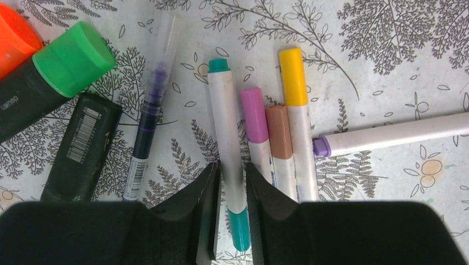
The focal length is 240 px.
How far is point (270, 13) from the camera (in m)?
0.127
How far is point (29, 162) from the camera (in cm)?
15.2
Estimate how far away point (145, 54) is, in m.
0.133
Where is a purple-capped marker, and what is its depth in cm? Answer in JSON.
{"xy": [251, 95], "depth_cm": 13.1}
